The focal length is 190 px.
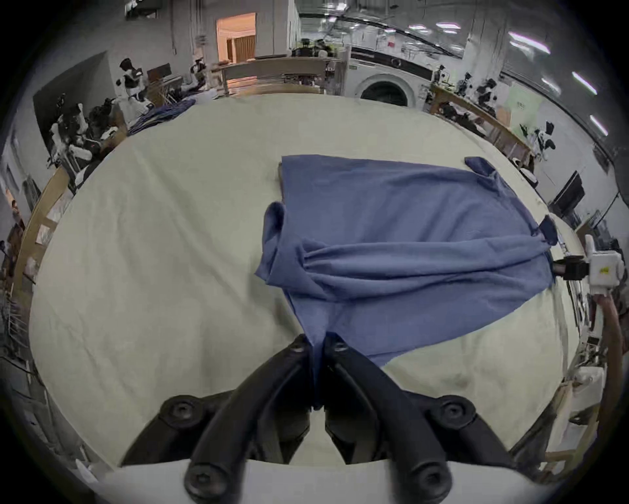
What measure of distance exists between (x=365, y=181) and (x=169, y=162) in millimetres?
367

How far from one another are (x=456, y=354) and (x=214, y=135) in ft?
1.834

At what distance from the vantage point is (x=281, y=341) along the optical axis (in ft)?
0.465

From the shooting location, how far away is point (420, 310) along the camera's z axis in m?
0.156

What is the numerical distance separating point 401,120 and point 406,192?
455 millimetres

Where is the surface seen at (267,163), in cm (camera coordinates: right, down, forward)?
(-7.4, -13.8, 26.4)

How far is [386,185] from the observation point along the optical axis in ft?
0.806

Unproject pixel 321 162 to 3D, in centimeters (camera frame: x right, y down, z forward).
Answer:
(1.1, -13.7, 26.3)

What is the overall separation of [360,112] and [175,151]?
528 millimetres

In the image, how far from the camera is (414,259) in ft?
0.561

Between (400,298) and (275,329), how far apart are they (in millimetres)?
117

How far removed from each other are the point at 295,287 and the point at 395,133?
47.4 cm

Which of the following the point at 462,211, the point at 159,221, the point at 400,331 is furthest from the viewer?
the point at 462,211

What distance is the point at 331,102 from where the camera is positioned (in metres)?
0.520

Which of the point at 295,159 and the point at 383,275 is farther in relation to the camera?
the point at 295,159

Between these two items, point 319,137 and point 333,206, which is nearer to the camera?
point 333,206

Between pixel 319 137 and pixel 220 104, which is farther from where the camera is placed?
pixel 220 104

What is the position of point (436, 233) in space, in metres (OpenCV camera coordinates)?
(0.154, -0.025, 0.203)

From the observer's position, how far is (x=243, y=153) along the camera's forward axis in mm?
281

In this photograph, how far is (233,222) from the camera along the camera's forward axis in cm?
20.0

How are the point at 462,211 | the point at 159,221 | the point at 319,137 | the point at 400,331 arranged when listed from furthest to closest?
the point at 319,137, the point at 462,211, the point at 159,221, the point at 400,331

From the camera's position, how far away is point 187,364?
120 millimetres

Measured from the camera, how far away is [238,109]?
44.8 centimetres
